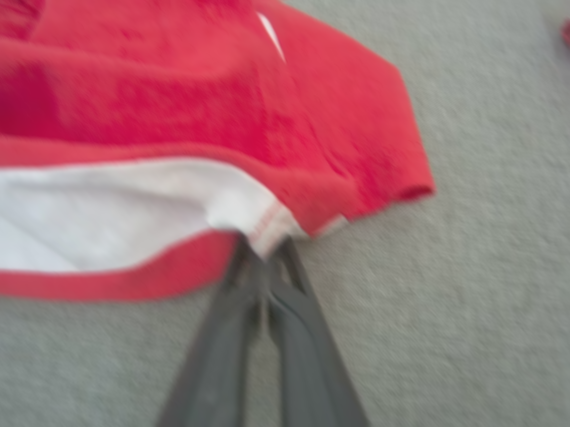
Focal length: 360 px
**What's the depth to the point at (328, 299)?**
The depth is 123 mm.

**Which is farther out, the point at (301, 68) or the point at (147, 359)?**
The point at (301, 68), by depth.

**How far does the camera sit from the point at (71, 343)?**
Its depth is about 115 mm.

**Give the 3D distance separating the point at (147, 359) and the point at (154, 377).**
approx 6 mm

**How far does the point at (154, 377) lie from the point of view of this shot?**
112 mm or so.

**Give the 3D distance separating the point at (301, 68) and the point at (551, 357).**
roughly 140 mm

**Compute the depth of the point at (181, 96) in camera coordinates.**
111 mm from the camera.

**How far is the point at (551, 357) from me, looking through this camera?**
It's 118 mm away.

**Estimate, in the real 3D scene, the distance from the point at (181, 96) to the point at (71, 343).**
I'd say 88 mm.

